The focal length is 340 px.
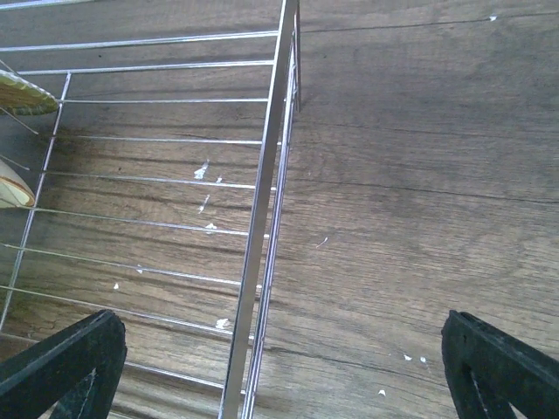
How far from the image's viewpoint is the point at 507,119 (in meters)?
0.210

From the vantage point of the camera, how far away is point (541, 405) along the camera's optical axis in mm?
60

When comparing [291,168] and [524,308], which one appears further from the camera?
[291,168]

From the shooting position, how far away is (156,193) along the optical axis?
26.4cm

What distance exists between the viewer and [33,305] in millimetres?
272

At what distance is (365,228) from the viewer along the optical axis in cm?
21.8

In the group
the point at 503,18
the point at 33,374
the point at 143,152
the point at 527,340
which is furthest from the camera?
the point at 143,152

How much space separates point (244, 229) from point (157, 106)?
0.133 m

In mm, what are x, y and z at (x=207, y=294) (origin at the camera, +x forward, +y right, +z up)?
(236, -49, -59)

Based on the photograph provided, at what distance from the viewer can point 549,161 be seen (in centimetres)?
19.9

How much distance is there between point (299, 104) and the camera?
247mm

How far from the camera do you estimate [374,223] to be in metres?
0.217

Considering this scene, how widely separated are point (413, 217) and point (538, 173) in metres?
0.075

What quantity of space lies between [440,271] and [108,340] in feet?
0.595

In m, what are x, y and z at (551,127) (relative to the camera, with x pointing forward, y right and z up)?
(0.202, 0.164, 0.049)

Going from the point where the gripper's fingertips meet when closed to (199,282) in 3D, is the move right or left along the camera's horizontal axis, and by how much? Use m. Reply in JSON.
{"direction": "left", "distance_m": 0.057}

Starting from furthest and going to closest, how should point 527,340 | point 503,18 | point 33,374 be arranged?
point 503,18 > point 527,340 > point 33,374

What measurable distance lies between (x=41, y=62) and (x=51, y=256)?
19.6 cm

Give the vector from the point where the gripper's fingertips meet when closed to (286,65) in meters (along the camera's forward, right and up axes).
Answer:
(0.037, 0.002, 0.090)

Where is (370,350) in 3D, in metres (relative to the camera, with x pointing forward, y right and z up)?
(0.202, 0.055, -0.084)

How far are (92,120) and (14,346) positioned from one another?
195mm

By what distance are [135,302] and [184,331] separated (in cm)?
4.5

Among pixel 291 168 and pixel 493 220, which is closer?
pixel 493 220

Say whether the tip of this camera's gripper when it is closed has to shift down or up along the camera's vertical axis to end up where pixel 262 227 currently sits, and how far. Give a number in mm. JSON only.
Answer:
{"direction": "up", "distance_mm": 28}

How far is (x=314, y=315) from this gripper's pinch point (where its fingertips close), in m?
0.126

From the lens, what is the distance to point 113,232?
0.267m

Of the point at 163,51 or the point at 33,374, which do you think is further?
the point at 163,51
